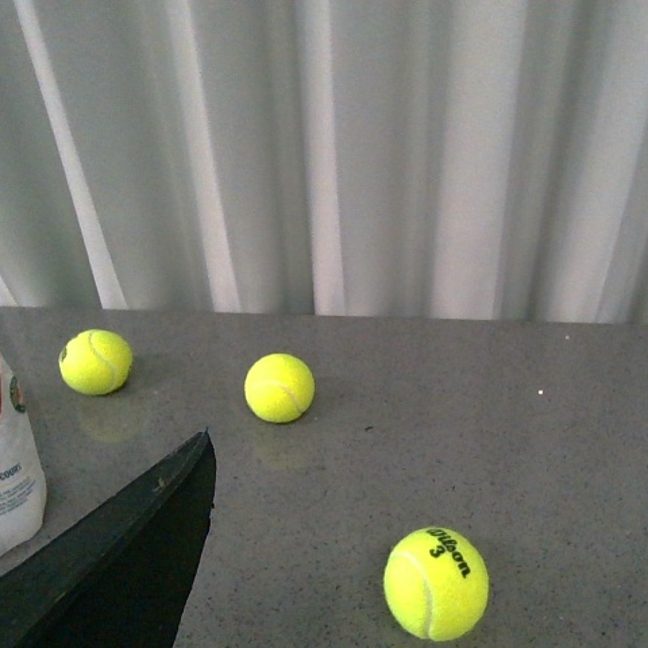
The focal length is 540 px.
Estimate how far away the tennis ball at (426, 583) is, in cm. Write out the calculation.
Physical span ≈ 6.5 cm
Opposite edges: (384, 583), (488, 583)
Span in pixels = 488 - 384 = 104 px
Distance from the camera = focal length · physical span / span in pixels = 540 · 6.5 / 104 = 33.8 cm
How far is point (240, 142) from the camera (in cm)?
61.6
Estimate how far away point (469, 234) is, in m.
0.684
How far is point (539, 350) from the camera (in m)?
0.669
